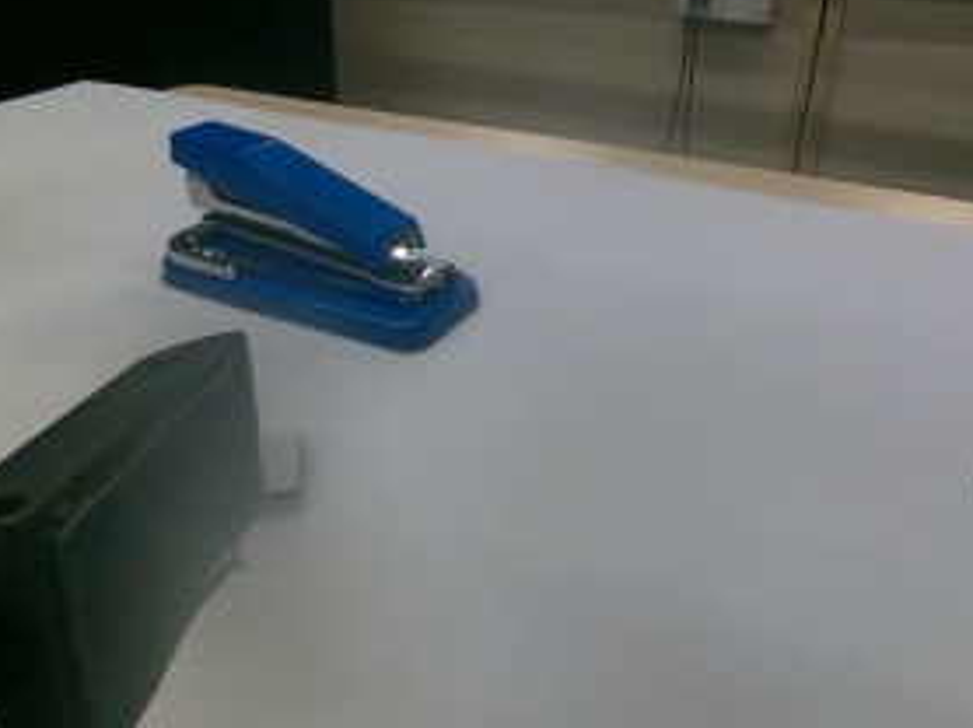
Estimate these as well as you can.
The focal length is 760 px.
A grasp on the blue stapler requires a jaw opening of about 5.6 cm.
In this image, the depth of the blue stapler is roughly 29.6 cm.
